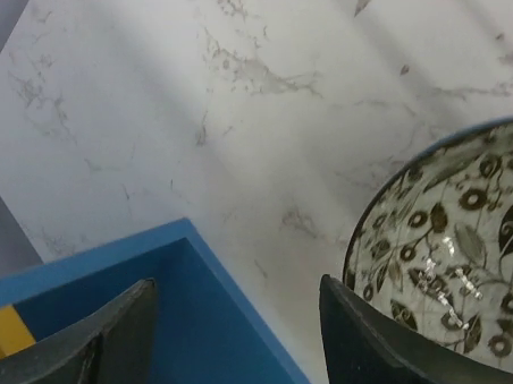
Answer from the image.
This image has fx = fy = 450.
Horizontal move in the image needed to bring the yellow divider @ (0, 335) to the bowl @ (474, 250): right.
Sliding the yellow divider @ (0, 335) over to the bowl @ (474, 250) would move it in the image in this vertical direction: up.
